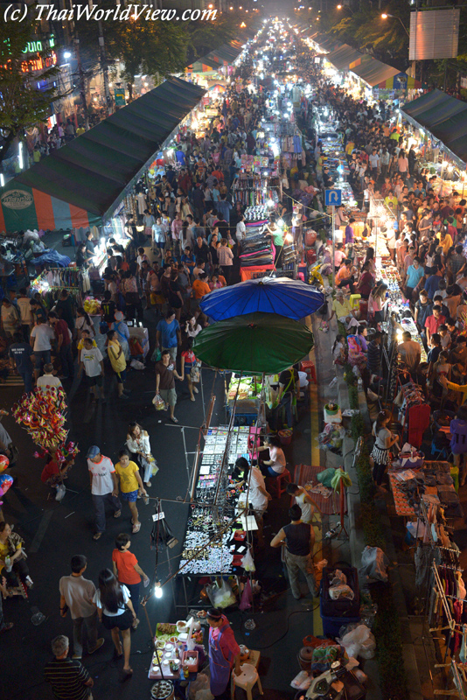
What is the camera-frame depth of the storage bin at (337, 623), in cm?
613.7
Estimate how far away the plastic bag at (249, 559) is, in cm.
689.8
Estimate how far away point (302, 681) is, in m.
5.61
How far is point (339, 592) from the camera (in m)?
6.08
